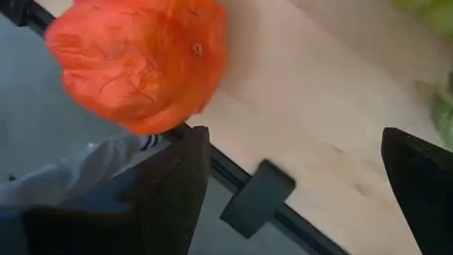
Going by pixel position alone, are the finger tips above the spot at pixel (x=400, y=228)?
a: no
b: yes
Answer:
b
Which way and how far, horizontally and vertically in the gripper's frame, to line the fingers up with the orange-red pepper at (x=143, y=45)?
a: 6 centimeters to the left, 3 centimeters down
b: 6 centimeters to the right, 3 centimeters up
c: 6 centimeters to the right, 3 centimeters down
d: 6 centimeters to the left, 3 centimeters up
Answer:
d
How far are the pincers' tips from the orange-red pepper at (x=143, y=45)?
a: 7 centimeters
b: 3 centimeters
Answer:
a
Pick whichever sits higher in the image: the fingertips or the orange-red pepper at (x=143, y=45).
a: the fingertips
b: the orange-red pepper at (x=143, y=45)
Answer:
b
